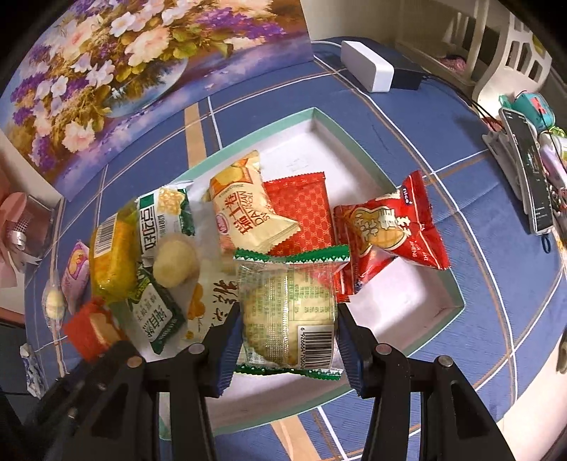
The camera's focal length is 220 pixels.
- I want to know how far point column 250, row 325 is from the green-edged cake packet near column 288, row 312.
- 0.8 inches.
- Need depth of the green-edged cake packet near column 288, row 312 from the camera.
- 4.2 inches.
- Quick check: how far is point column 141, row 159 from point column 312, row 64?
- 12.7 inches.
- Say the depth of point column 368, row 417.
- 5.2 inches.
